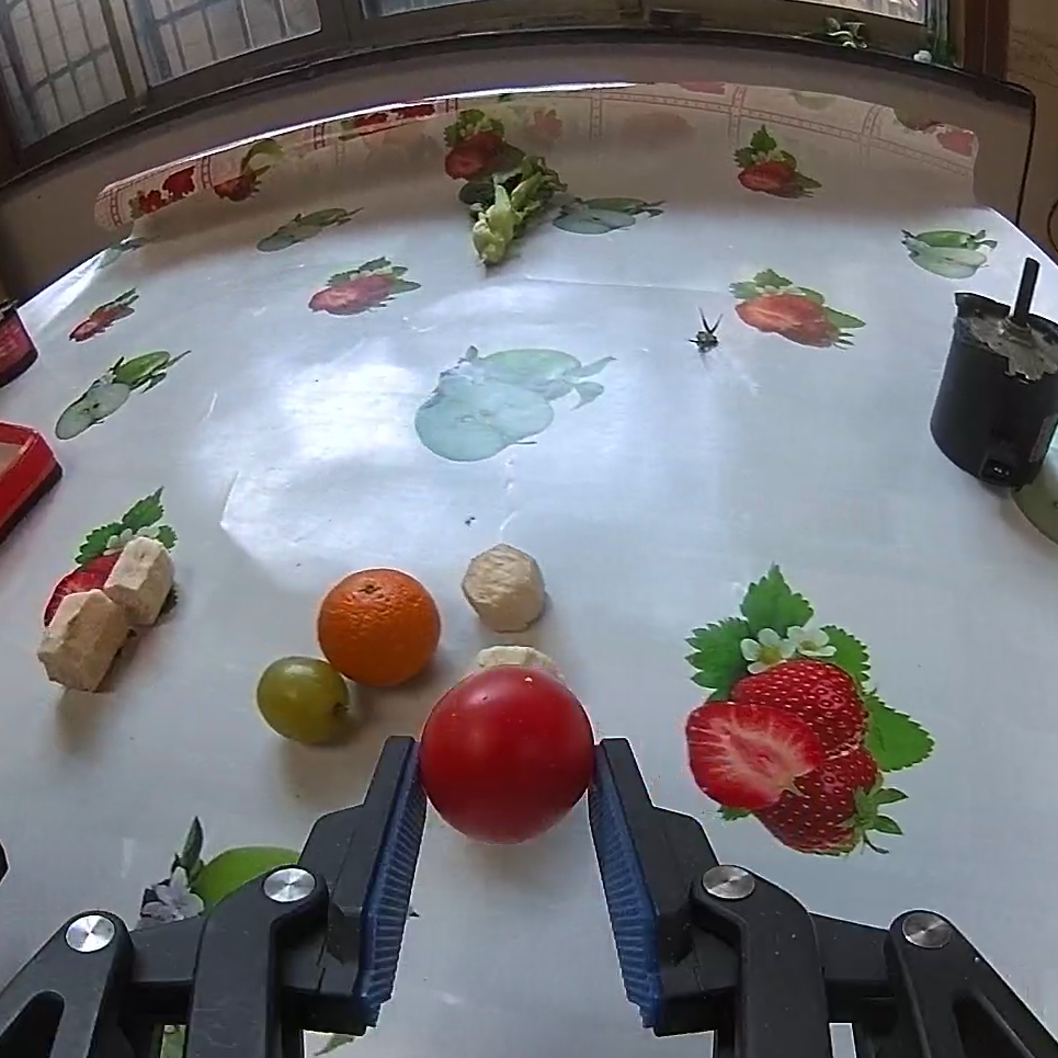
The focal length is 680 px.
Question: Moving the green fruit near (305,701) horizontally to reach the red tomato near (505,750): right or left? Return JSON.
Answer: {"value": "right"}

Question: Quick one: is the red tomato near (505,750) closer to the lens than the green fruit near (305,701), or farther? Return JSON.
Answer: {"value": "closer"}

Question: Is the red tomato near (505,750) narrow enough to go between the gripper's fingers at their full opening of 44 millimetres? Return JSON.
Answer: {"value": true}

